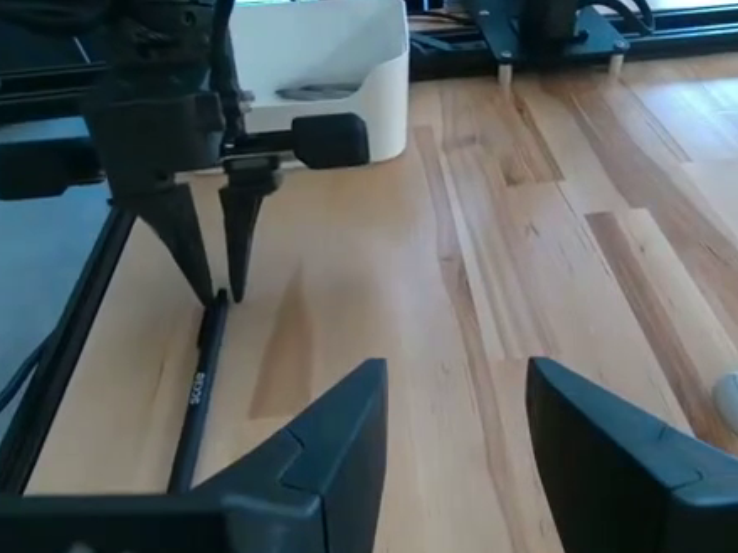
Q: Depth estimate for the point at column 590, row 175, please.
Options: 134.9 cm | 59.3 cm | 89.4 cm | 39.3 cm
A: 39.3 cm
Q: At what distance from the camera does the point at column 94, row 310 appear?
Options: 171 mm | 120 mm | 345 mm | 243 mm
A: 345 mm
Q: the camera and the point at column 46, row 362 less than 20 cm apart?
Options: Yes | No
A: No
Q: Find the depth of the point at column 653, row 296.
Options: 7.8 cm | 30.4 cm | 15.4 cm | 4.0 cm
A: 30.4 cm
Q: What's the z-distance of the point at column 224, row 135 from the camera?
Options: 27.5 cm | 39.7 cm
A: 27.5 cm
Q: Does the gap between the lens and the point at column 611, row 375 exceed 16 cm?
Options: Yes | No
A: Yes
